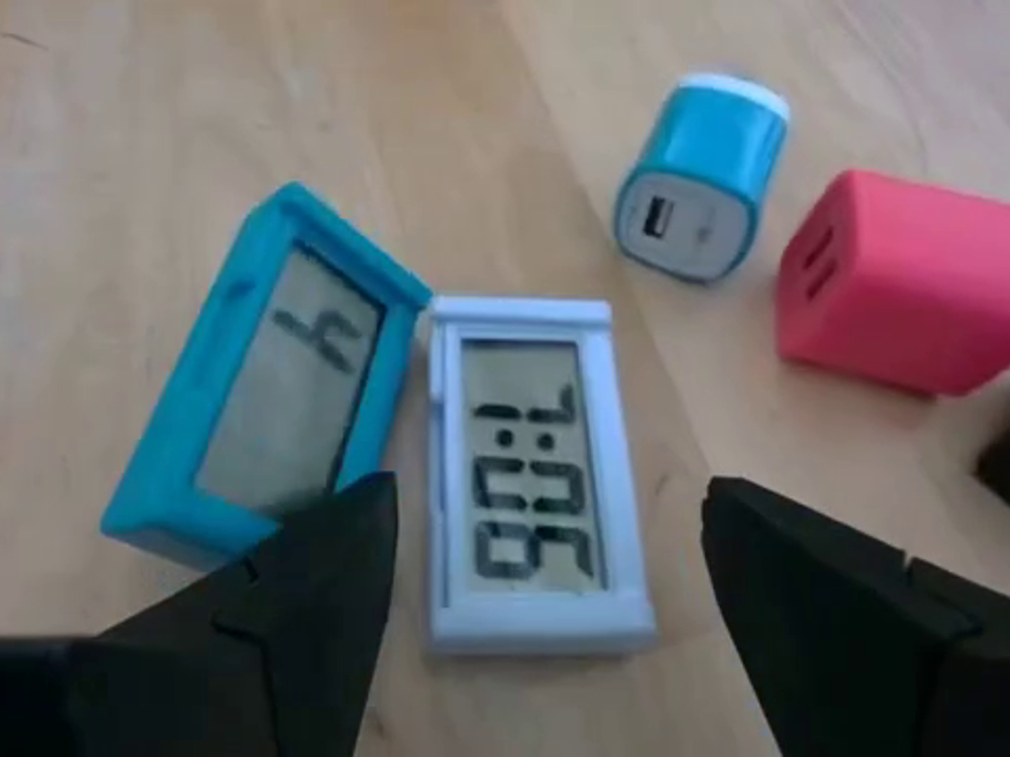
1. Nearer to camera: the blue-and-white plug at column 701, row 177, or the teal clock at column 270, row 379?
The teal clock is nearer.
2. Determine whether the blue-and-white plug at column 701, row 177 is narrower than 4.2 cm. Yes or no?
yes
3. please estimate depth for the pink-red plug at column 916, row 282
12 cm.
